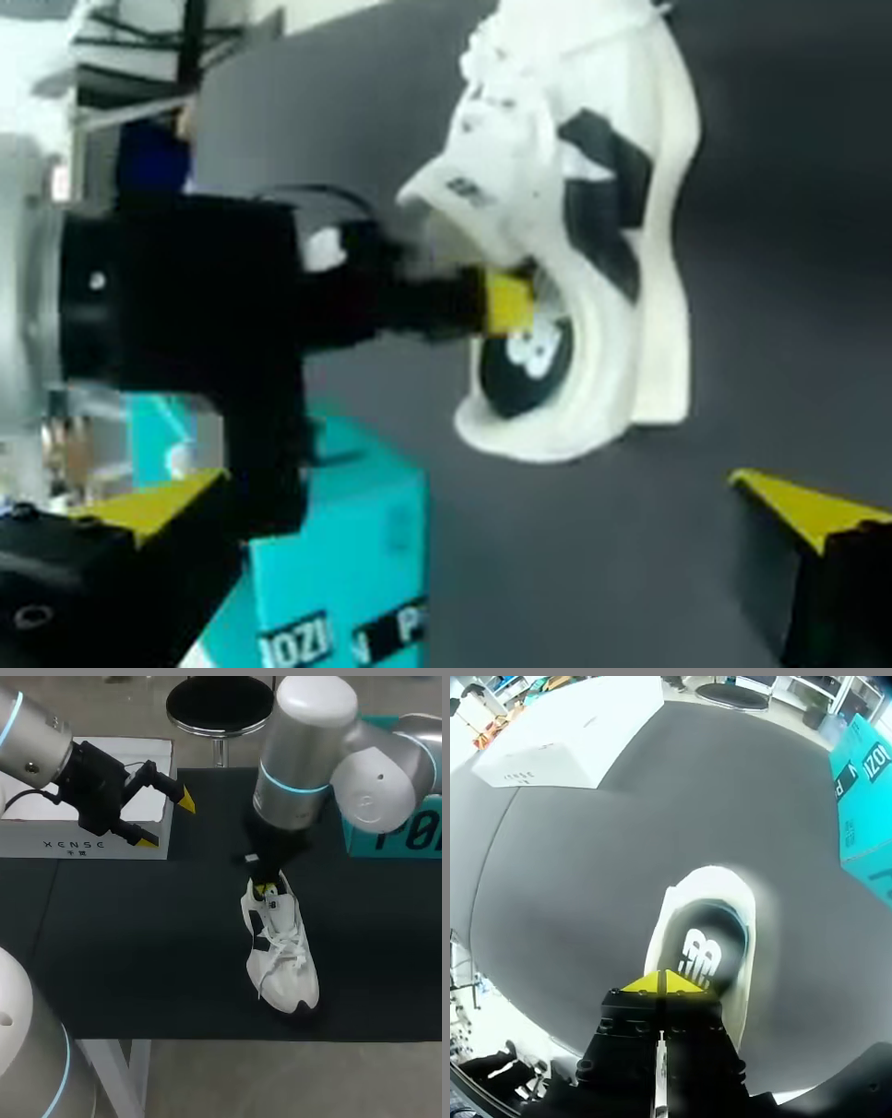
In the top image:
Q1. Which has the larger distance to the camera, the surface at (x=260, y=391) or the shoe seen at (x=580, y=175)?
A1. the shoe seen at (x=580, y=175)

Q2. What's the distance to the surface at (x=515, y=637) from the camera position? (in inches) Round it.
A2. approximately 20 inches

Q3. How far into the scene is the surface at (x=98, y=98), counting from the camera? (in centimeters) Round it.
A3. approximately 227 centimeters

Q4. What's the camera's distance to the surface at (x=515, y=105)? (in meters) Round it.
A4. approximately 0.32 meters

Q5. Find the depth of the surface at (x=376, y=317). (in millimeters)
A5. approximately 240 millimeters

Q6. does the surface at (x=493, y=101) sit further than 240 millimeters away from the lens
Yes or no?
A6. yes

